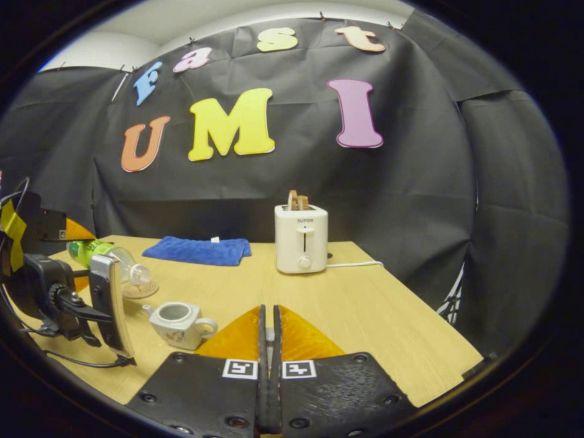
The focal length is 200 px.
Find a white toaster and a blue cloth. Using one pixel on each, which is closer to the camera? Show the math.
White toaster: at (299, 224), depth ≈ 45.7 cm
Blue cloth: at (186, 250), depth ≈ 63.1 cm
Compare the depths: 45.7 < 63.1
Closer to the camera: white toaster
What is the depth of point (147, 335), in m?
0.234
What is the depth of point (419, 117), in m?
0.465
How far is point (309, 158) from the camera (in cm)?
62.8
